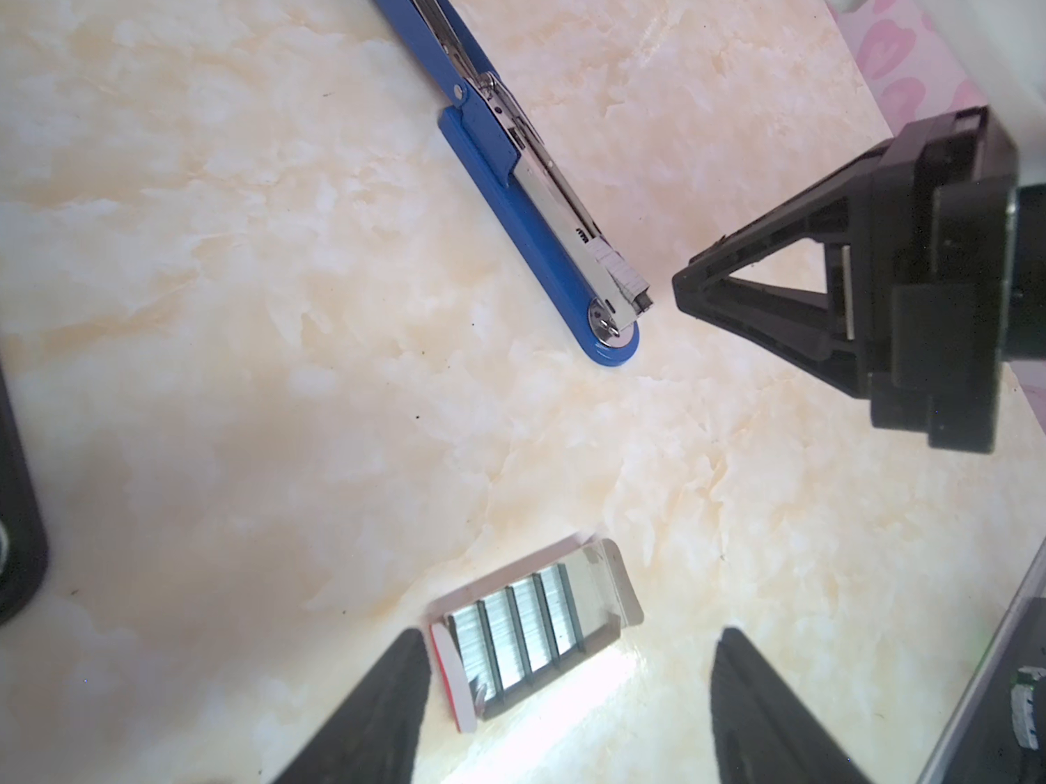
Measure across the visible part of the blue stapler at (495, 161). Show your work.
Actual span ≈ 3.9 cm
Endpoints: (472, 177), (537, 134)
Apparent span = sqrt((537 - 472)^2 + (177 - 134)^2) = 78 px
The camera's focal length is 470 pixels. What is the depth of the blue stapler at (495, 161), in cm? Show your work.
Distance = focal length * actual span / apparent span = 470 * 3.9 / 78 = 23.5 cm
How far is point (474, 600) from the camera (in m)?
0.191
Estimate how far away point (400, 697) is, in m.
0.079
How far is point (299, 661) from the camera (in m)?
0.161
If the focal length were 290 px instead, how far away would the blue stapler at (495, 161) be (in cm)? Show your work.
Distance = focal length * actual span / apparent span = 290 * 3.9 / 78 = 14.5 cm
